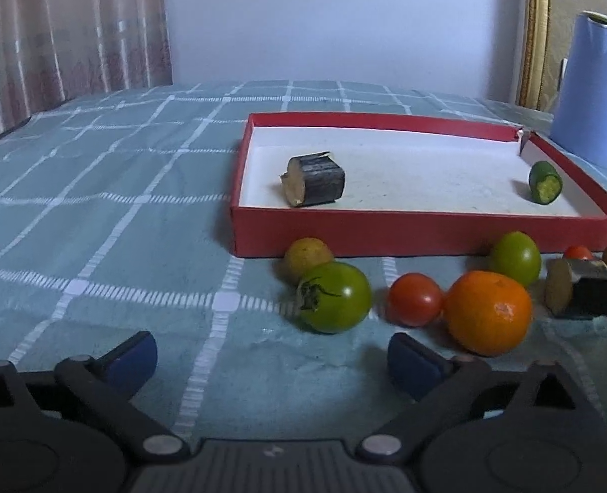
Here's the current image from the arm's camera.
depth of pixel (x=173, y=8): 43.0 in
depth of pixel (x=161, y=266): 8.0 in
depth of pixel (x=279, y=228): 8.0 in
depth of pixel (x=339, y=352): 6.3 in
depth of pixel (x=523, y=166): 14.0 in
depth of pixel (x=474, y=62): 37.7 in
